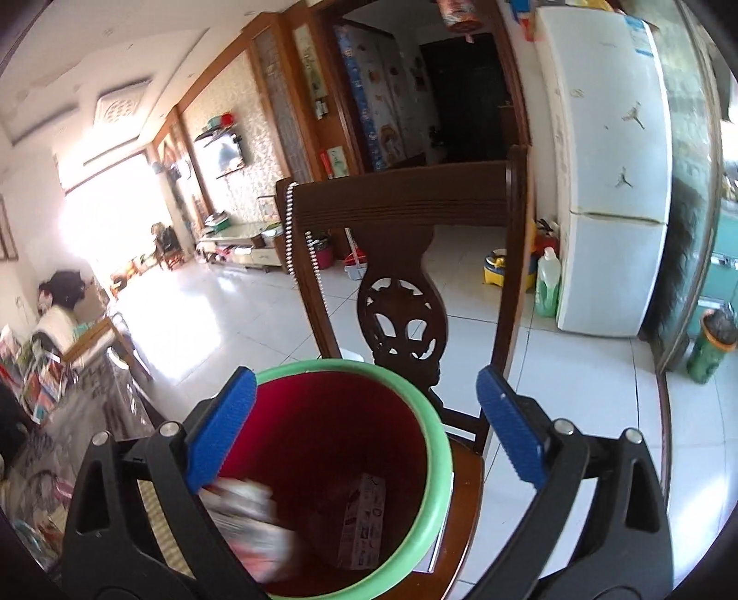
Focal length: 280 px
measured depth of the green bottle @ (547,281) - 3.9ft
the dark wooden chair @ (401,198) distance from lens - 1.2ft
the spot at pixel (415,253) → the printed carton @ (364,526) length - 1.2ft
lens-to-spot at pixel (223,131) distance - 8.0ft
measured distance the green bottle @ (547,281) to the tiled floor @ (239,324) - 6.8ft
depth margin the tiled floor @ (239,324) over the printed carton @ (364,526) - 5.8ft
